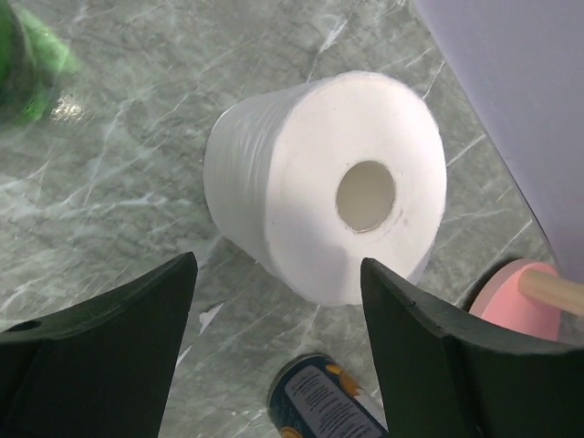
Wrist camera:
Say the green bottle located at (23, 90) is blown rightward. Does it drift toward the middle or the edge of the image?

the middle

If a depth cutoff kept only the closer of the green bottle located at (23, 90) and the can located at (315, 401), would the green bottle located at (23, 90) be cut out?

no

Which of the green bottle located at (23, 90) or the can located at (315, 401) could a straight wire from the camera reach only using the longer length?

the can

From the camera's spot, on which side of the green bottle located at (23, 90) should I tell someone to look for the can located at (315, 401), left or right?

right

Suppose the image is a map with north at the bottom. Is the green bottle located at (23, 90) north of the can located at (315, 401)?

no

